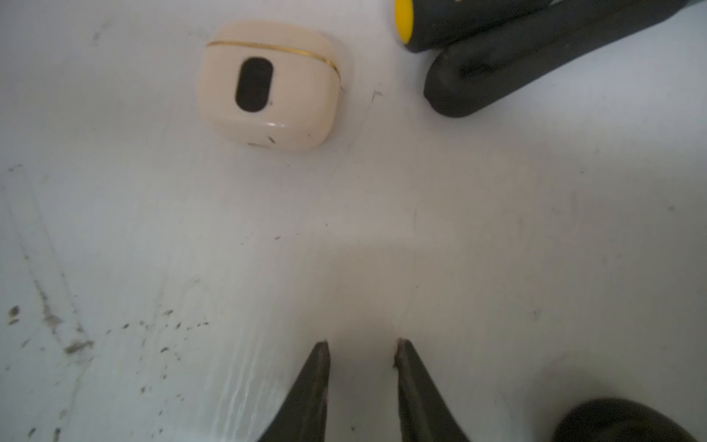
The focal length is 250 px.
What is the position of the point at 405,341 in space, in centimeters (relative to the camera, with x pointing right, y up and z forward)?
(1.6, -4.4, 9.0)

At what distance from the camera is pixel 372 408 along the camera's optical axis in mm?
94

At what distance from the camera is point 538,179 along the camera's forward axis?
4.06 inches

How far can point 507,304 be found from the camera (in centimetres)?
9.7

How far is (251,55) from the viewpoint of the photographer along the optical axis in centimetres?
8.8

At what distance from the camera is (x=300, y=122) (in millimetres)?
89

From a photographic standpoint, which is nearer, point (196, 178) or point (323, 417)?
point (323, 417)

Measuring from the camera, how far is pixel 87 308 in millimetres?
102

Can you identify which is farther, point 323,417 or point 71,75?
point 71,75

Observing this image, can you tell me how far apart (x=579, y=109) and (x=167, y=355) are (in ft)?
0.641

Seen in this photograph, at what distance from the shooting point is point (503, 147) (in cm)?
10.5

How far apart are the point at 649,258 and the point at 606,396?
53mm

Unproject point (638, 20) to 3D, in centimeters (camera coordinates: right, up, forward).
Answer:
(11.3, 7.4, 10.1)

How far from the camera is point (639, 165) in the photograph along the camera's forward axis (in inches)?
4.05

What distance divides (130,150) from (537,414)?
0.635 feet

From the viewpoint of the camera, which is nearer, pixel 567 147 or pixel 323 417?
pixel 323 417

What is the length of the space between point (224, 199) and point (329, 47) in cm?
7.1

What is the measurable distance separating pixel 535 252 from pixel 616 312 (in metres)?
0.036

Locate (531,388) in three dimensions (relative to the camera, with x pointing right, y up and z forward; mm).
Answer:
(64, -62, 94)

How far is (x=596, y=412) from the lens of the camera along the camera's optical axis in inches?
3.33
